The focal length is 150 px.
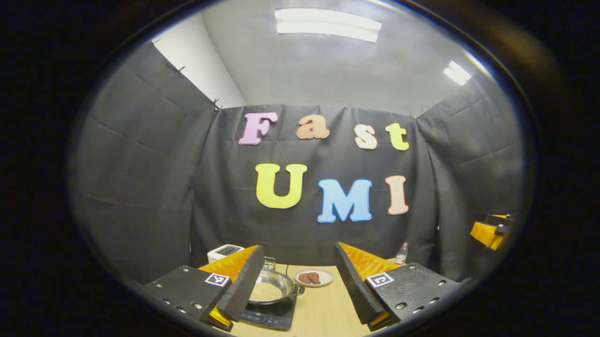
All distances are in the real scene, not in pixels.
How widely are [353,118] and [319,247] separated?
3.861 feet

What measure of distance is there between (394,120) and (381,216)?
3.189ft

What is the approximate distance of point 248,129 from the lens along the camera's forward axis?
116.5 cm

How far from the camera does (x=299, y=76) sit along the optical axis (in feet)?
6.474

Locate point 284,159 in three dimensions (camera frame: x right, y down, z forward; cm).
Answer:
(-10.9, -9.6, 105.4)

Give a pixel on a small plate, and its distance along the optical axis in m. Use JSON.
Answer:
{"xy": [313, 277], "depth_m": 0.645}

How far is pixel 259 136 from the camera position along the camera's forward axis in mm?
1138

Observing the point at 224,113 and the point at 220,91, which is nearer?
the point at 224,113

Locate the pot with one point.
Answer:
(271,286)

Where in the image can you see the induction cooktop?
(272,314)

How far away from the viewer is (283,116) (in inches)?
47.05

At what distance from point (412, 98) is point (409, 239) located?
271.4cm

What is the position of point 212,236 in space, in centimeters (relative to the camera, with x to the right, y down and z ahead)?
(-64.5, 54.4, 87.1)

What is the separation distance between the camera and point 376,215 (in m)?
0.939

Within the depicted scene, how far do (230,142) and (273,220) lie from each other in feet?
2.531

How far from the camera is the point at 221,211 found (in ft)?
3.099

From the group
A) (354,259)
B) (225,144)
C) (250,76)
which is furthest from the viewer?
(250,76)

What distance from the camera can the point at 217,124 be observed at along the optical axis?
117.7 centimetres

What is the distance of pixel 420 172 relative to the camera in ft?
3.034

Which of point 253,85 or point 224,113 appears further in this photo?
point 253,85
